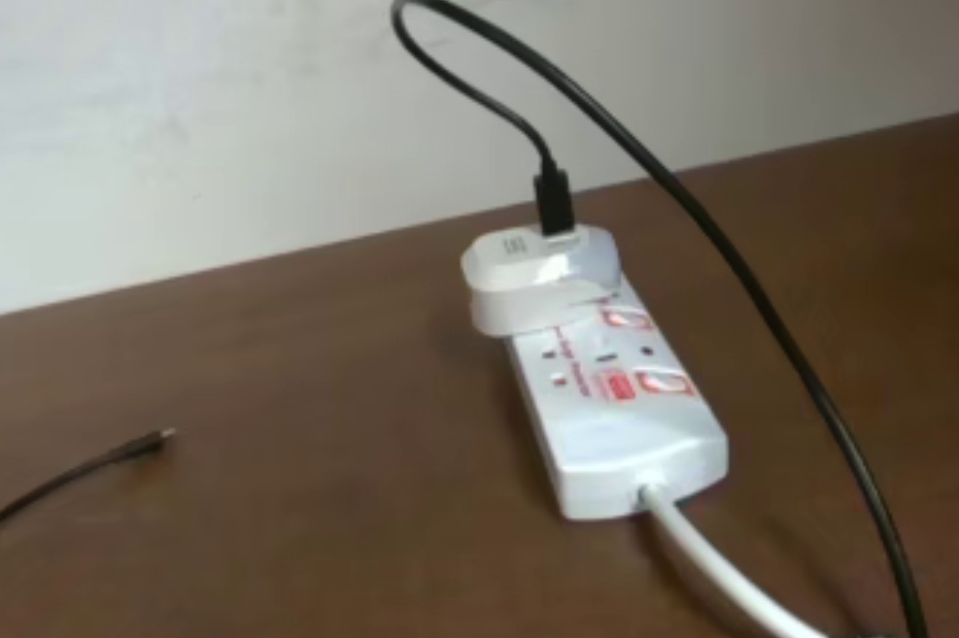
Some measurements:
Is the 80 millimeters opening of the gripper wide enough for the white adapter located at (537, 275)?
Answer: yes
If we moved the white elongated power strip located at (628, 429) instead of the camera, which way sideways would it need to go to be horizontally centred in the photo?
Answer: left
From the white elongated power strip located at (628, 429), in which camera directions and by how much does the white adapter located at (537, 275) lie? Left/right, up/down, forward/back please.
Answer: left: 22 millimeters; up: 62 millimeters; forward: 65 millimeters
